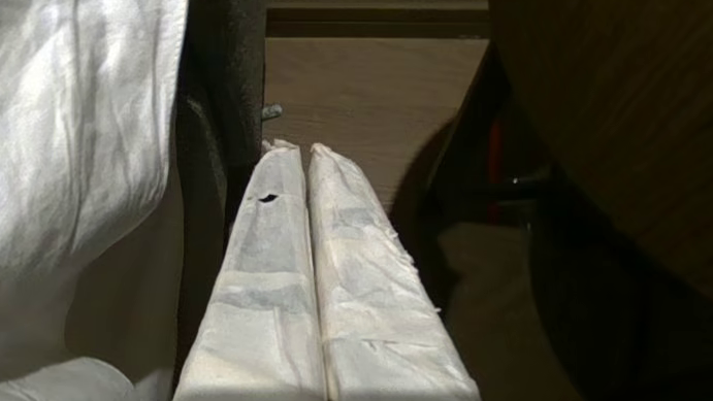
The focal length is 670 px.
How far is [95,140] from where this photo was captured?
0.192 meters

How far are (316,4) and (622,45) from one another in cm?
61.4

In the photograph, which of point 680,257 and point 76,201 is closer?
point 76,201

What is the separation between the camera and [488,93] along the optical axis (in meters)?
0.538

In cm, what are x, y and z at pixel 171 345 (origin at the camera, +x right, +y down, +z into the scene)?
(-10.8, 8.5, 38.6)

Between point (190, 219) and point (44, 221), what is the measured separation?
0.953 ft

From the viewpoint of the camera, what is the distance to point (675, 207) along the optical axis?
28.6cm

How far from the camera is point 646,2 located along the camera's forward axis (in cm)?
24.5

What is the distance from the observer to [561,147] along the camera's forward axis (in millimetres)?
326

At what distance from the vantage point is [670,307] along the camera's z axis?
771 mm

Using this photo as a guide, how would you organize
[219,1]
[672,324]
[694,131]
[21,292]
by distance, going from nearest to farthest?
[21,292] < [694,131] < [219,1] < [672,324]

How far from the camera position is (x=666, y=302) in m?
0.771

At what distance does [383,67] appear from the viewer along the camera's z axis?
33.10 inches

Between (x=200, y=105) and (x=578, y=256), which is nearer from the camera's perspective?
(x=200, y=105)

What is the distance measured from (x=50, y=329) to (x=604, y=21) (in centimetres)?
22.6

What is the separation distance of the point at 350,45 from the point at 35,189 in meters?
0.707

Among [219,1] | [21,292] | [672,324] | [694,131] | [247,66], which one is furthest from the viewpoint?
[672,324]

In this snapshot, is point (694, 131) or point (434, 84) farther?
point (434, 84)

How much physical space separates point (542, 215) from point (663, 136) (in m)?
0.531

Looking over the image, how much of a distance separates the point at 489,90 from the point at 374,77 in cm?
32.3

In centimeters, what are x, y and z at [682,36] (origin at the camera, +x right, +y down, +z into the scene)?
(10.4, -5.3, 23.7)

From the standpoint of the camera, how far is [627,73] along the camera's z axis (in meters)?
0.267

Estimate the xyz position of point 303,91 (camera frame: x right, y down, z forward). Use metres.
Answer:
(-0.065, -0.136, 0.827)
